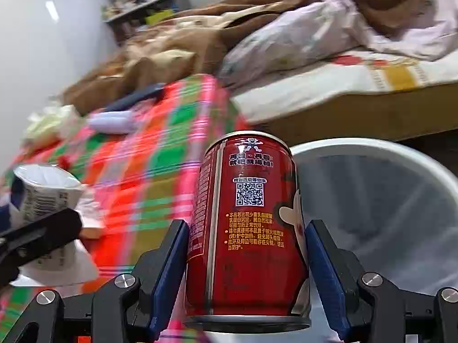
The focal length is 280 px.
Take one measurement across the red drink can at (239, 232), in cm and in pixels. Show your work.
Physical span ≈ 4.4 cm
Edges: (191, 233), (303, 231)
Apparent span = √((303 - 191)² + (233 - 231)²) = 112 px
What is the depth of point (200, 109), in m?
0.434
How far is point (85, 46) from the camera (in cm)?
182.0
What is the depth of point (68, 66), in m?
1.629
